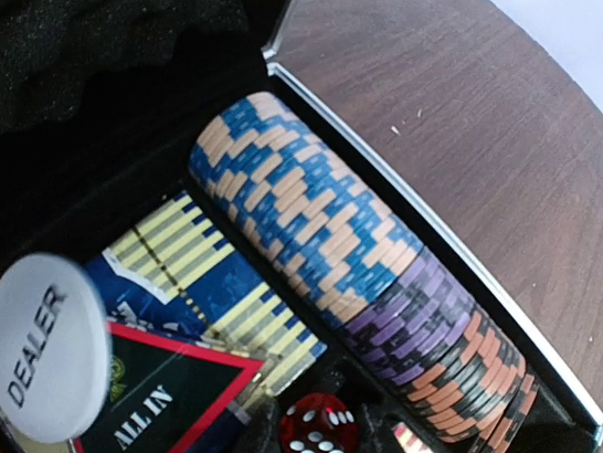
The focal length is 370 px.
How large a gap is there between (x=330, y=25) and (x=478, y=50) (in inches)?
4.78

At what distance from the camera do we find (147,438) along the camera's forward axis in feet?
0.24

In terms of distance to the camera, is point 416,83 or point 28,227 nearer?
point 28,227

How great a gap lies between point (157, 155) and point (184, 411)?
0.07 m

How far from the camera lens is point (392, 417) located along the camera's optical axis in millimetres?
101

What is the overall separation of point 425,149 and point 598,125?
0.22 m

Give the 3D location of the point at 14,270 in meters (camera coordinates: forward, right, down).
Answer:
(0.076, -0.074, 0.011)

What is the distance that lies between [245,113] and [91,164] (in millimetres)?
47

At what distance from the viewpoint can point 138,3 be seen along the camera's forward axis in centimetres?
7.9

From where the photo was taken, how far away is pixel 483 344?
9.3 centimetres

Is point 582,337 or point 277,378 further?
point 582,337

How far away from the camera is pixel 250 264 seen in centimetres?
10.8

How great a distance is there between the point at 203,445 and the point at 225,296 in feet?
0.14

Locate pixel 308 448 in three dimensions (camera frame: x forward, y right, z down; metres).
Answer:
(0.084, 0.001, 0.056)

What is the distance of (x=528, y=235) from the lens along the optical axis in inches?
6.83

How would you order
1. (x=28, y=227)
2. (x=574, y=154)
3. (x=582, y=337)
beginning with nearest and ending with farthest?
(x=28, y=227) < (x=582, y=337) < (x=574, y=154)

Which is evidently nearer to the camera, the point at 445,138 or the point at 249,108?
the point at 249,108

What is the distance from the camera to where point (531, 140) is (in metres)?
0.21

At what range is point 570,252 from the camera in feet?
0.58

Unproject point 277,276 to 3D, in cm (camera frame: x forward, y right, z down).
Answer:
(10.9, -0.7, 1.5)

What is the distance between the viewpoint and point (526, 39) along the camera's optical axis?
0.910 ft

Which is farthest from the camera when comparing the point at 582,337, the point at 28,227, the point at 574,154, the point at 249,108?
the point at 574,154
